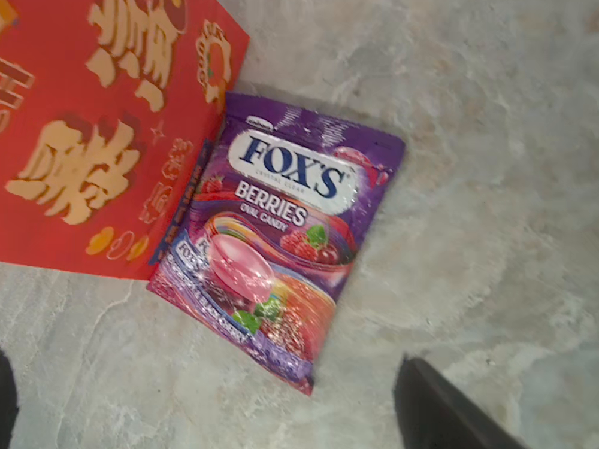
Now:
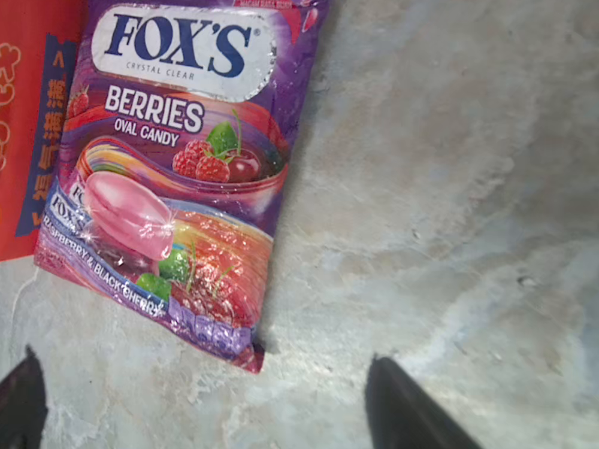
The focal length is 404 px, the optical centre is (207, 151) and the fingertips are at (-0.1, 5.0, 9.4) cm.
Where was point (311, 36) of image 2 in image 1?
[381, 188]
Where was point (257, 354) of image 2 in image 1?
[310, 384]
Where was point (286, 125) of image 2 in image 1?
[357, 236]
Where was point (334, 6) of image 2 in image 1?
[396, 173]
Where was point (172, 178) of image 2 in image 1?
[278, 250]
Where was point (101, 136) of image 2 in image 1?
[229, 211]
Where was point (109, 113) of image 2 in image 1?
[237, 198]
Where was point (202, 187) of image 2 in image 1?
[298, 261]
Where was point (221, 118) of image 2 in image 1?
[318, 222]
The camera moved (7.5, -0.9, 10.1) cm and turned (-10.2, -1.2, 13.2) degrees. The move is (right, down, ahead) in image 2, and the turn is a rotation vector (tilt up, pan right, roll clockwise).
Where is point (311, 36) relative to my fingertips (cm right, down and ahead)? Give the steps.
In image 1: (381, 188)
Lens distortion: small
Without the rotation = (381, 188) rotated by (10.2, 1.2, -13.2) degrees = (388, 74)
Disparity in x = 388 - 311 = 77 px
Pixels from centre = 388 - 207 = 181 px
Depth = (focal length * move right - pixels from centre * move ahead) / disparity = (404 * 7.5 - 181 * 10.1) / 77 = (3030 - 1828.1) / 77 = 1201.9 / 77 = 15.6 cm
Right of the camera: about 4.0 cm
Down from the camera: about -4.2 cm
Offset = (right, down, depth) - fingertips = (4.0, -4.2, 15.6) - (-0.1, 5.0, 9.4) = (4.1, -9.2, 6.2) cm
Between the fingers? no
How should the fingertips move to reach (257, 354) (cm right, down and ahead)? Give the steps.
In image 1: (310, 384)
Lens distortion: small
Without the rotation = (310, 384) rotated by (10.2, 1.2, -13.2) degrees = (350, 270)
Disparity in x = 350 - 257 = 93 px
Pixels from centre = 350 - 207 = 143 px
Depth = (focal length * move right - pixels from centre * move ahead) / disparity = (404 * 7.5 - 143 * 10.1) / 93 = (3030 - 1444.3) / 93 = 1585.7 / 93 = 17.1 cm
Right of the camera: about 2.1 cm
Down from the camera: about 8.1 cm
Offset = (right, down, depth) - fingertips = (2.1, 8.1, 17.1) - (-0.1, 5.0, 9.4) = (2.2, 3.1, 7.7) cm
Between the fingers? no
